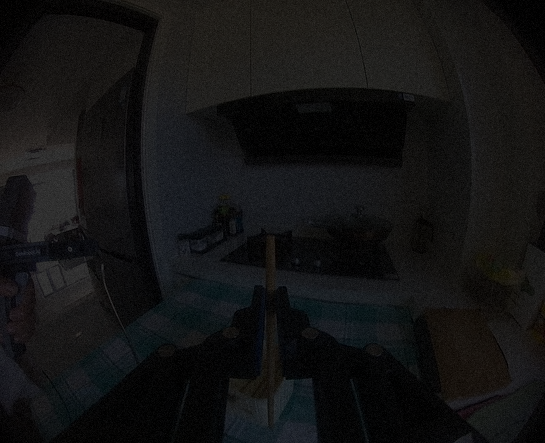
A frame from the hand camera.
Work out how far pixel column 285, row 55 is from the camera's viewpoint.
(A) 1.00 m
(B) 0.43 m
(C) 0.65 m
(C) 0.65 m
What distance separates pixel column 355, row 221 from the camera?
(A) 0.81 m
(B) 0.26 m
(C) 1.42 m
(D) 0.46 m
(A) 0.81 m
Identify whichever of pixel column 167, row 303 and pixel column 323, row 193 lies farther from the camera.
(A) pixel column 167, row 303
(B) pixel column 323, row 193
(B) pixel column 323, row 193
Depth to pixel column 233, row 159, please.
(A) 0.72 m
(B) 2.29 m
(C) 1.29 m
(C) 1.29 m
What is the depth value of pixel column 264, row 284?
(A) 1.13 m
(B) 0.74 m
(B) 0.74 m
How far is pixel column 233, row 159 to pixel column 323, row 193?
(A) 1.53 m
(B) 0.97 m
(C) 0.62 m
(C) 0.62 m
